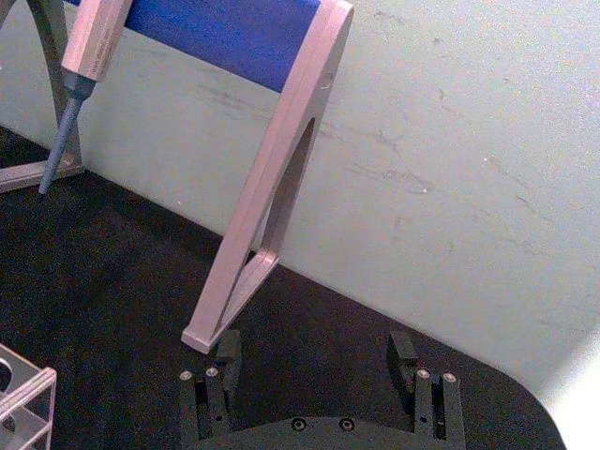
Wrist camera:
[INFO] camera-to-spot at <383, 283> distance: 42 cm
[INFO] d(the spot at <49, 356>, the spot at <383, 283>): 32 cm
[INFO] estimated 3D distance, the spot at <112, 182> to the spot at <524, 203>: 47 cm
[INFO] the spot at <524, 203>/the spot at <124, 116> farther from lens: the spot at <124, 116>
